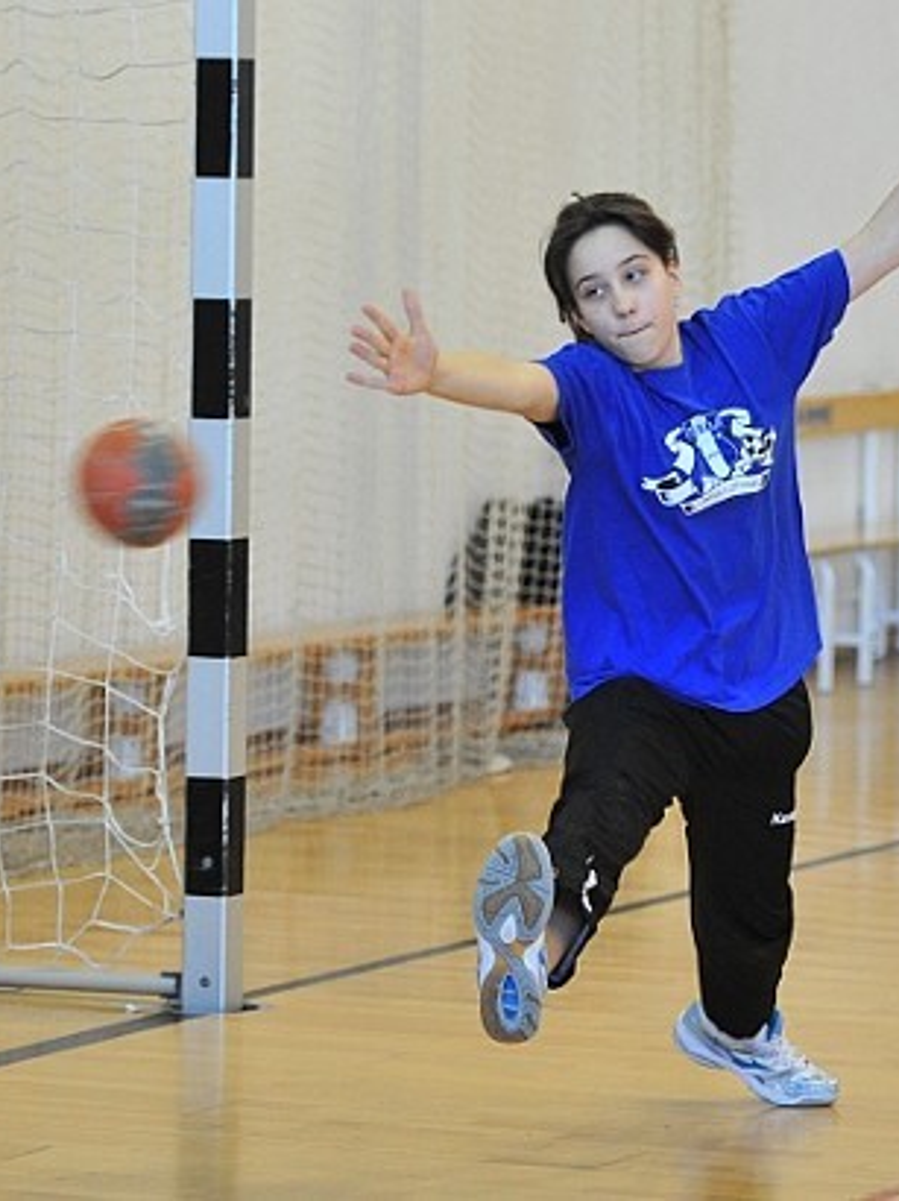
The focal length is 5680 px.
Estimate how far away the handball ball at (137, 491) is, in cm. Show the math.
Edges: (137, 418), (137, 548)
Real size ≈ 20.1 cm
Size in the image = 548 - 418 = 130 px
Depth = focal length × real size / size in the image = 5680 × 20.1 / 130 = 878.2 cm
